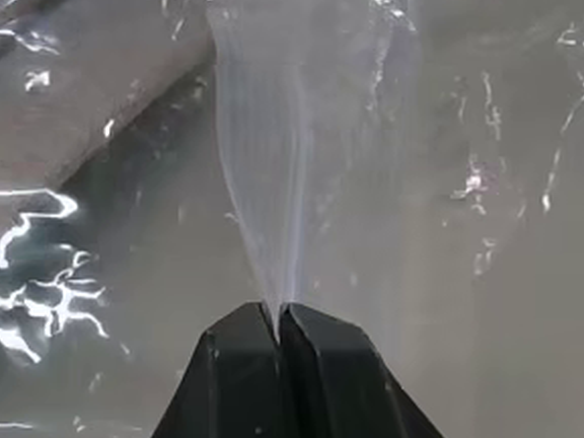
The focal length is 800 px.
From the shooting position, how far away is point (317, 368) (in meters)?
0.08

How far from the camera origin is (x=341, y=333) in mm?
84

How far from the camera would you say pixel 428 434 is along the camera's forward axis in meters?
0.07

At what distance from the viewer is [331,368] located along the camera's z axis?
0.08m

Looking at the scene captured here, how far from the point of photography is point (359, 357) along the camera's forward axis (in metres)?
0.08
